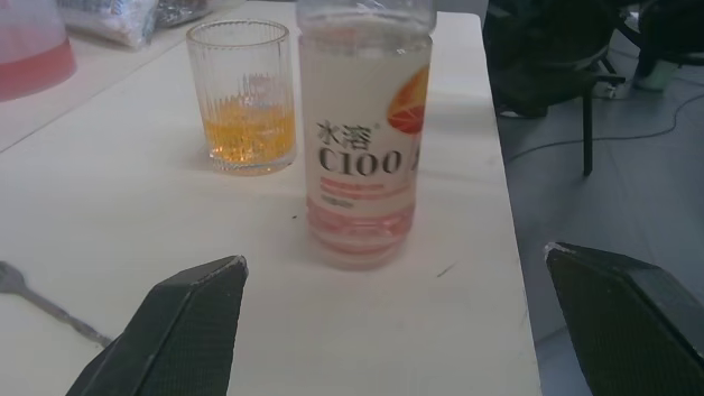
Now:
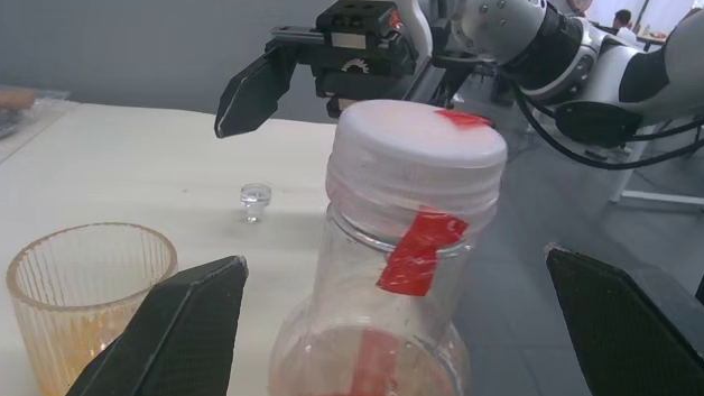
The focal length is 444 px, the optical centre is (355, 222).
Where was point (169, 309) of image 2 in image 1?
on the gripper
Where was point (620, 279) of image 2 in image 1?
on the gripper
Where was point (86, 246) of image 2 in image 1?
[234, 34]
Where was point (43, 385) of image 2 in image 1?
[204, 116]
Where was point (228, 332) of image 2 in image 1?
on the gripper
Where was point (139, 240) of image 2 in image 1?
[267, 30]
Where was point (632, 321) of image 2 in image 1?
on the gripper
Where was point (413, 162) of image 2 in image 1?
out of view
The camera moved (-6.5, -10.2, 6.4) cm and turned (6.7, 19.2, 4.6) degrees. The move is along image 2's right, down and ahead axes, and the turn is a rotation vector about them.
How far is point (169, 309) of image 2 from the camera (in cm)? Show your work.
Match in image 1: it moves with the camera, so can't triangulate
Depth by eye ≈ 6.8 cm
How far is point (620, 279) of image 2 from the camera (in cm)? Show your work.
Match in image 1: it moves with the camera, so can't triangulate
Depth by eye ≈ 7.5 cm
